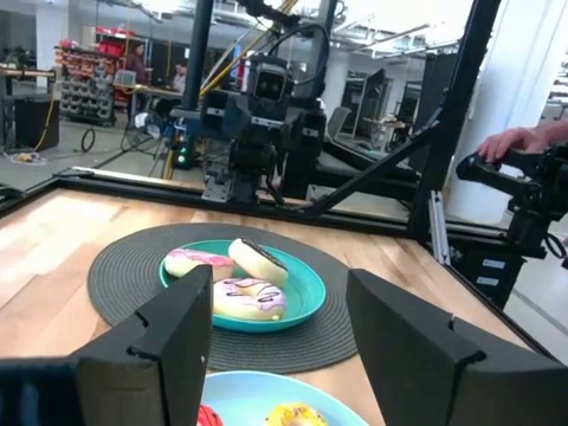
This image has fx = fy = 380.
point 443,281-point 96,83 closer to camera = Point 443,281.
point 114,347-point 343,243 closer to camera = Point 114,347.
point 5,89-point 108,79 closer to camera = Point 5,89.
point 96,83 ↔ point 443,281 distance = 3.83 m.
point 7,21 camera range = 3.20 m.
